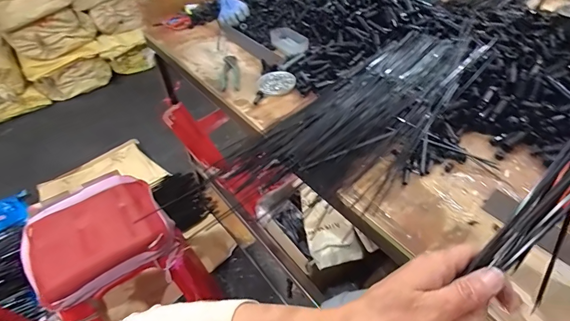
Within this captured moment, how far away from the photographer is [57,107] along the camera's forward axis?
2.082 m

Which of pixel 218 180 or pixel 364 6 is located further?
pixel 218 180

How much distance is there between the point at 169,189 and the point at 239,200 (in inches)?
13.71

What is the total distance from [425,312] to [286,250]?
97.1 centimetres

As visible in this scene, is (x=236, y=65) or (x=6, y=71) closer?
(x=236, y=65)

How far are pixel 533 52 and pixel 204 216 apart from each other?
1239mm

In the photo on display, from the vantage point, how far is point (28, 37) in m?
1.874

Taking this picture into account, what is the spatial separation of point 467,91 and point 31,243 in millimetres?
1039

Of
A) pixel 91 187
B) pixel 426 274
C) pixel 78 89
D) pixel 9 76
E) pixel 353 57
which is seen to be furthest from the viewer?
pixel 78 89

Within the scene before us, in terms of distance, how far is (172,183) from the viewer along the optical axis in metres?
1.509

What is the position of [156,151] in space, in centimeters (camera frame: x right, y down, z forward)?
(-67.4, -4.9, 188.1)

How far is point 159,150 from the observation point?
1.878 meters

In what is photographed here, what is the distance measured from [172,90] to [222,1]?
35.7cm

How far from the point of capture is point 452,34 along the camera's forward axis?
2.609ft

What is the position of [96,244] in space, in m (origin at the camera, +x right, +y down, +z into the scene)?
(-0.441, 0.195, 0.859)

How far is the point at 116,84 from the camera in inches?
83.84

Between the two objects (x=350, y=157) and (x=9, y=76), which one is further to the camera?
(x=9, y=76)

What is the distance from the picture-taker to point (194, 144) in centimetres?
126.3

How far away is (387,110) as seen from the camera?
658mm

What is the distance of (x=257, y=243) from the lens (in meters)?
1.357

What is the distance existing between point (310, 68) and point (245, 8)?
1.244 feet

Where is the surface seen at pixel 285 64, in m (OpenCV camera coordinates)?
(0.004, -0.243, 0.863)

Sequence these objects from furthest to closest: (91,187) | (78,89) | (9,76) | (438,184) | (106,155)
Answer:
(78,89) > (9,76) > (106,155) > (91,187) > (438,184)
